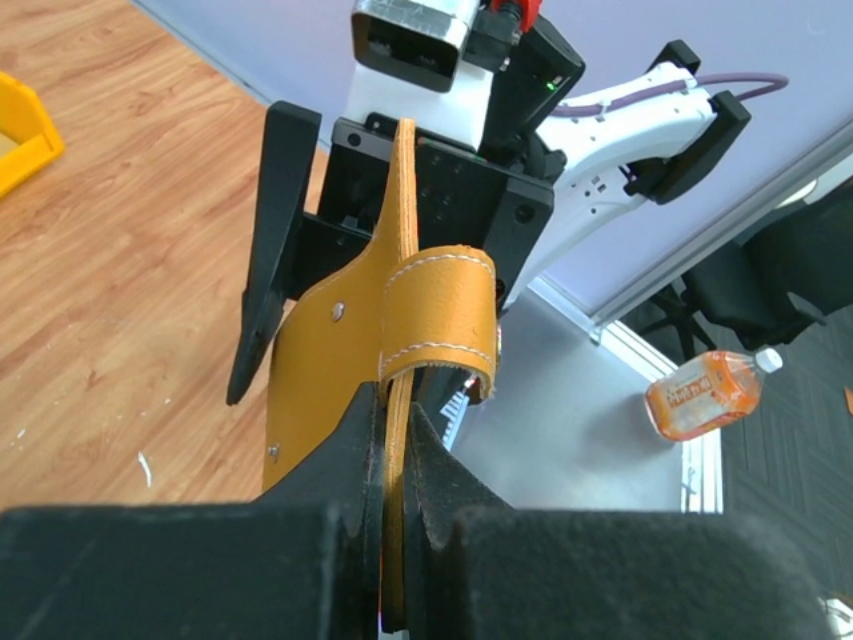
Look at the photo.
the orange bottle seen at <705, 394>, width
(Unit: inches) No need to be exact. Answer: It's about 4 inches across.
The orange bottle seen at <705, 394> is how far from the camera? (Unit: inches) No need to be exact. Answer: Somewhere near 33 inches.
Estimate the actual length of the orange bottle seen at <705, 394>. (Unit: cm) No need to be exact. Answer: It's 20 centimetres long.
